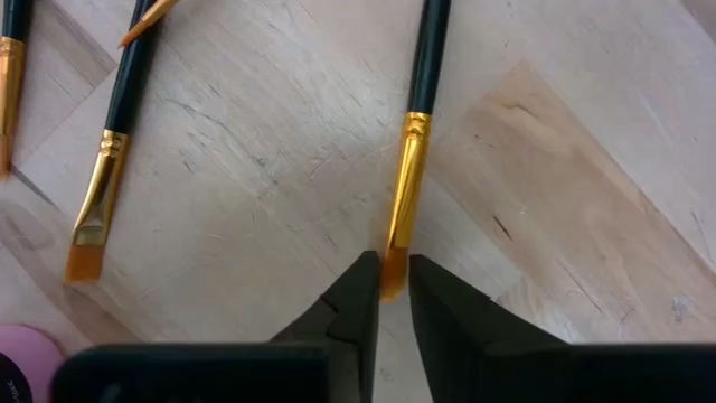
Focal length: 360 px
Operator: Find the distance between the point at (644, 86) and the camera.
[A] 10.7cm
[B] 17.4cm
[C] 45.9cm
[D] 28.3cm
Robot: [A] 10.7cm
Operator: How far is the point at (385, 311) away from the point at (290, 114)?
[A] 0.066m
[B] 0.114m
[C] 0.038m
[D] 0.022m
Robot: [A] 0.066m
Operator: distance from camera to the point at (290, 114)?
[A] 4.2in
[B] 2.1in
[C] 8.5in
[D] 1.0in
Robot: [A] 4.2in
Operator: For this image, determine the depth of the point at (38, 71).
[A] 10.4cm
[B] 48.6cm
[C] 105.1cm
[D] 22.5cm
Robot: [A] 10.4cm
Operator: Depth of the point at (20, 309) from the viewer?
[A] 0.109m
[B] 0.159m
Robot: [A] 0.109m
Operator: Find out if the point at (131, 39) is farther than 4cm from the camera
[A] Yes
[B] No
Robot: [A] Yes
